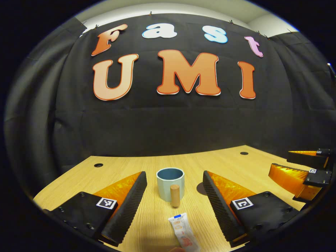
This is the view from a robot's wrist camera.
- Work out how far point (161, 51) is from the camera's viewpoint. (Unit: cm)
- roughly 57.1 centimetres
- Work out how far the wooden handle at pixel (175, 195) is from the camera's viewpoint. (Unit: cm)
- roughly 21.6 centimetres
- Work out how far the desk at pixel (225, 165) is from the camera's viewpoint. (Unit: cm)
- roughly 43.6 centimetres
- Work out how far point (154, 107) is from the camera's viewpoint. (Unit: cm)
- roughly 64.0 centimetres
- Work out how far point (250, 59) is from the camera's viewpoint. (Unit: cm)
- roughly 55.3 centimetres
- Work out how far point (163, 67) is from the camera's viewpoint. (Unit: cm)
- roughly 59.7 centimetres
